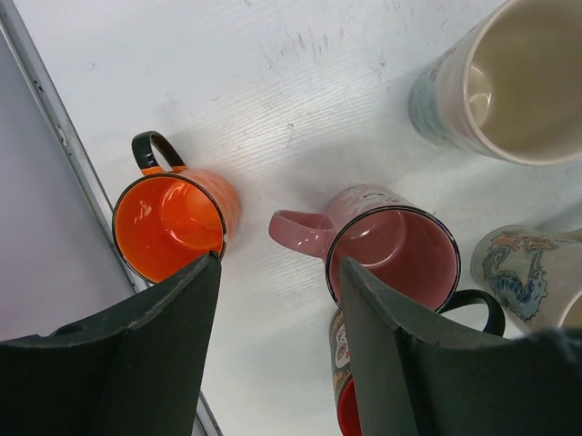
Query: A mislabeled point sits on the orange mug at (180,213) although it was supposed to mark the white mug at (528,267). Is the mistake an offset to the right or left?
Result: Left.
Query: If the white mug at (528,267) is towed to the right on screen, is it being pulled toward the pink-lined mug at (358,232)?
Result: No.
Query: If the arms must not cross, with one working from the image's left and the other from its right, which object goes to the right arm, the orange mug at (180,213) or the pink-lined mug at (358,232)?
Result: The pink-lined mug.
